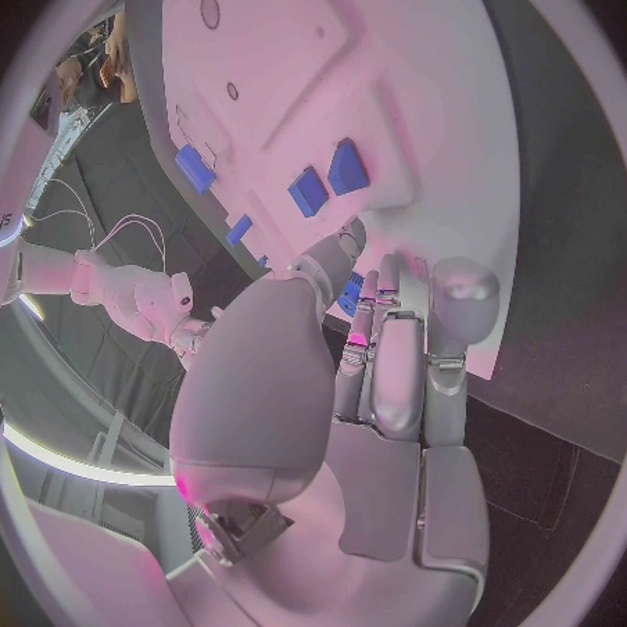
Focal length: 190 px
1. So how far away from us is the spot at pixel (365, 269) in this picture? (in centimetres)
16.8 cm
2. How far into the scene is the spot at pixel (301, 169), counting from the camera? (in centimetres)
11.9 cm
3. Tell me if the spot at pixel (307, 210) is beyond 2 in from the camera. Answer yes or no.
yes
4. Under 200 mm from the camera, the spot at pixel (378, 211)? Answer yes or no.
yes
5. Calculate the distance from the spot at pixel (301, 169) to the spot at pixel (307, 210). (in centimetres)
2.7 cm
